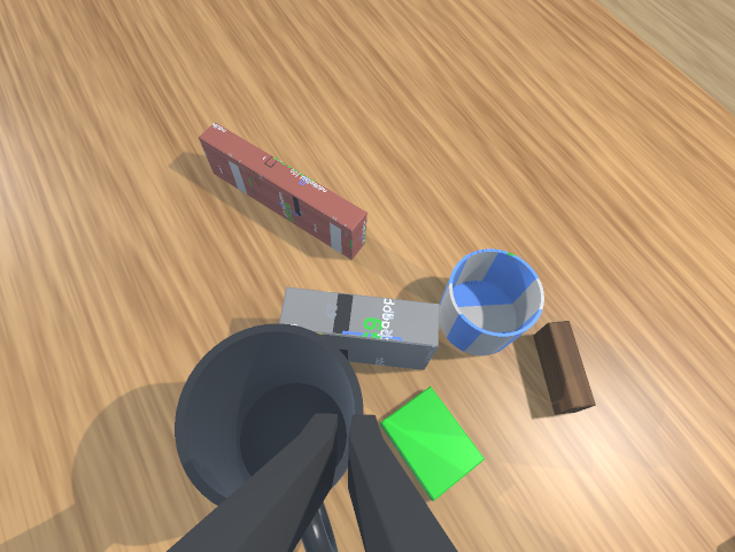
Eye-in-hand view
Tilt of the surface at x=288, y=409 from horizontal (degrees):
0
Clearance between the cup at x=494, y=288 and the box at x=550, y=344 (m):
0.011
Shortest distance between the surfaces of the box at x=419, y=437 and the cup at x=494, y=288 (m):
0.034
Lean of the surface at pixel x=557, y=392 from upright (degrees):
0
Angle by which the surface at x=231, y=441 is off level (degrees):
86
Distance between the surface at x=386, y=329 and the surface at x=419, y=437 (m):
0.070
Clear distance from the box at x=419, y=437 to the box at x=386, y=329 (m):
0.012
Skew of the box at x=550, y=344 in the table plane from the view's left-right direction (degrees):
84
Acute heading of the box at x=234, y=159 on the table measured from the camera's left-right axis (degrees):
34
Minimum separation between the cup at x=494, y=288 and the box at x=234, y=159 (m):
0.066
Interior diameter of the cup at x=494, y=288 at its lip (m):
0.053
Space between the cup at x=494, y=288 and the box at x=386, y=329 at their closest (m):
0.010
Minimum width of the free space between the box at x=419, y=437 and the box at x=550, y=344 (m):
0.056
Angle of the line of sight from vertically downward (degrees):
25
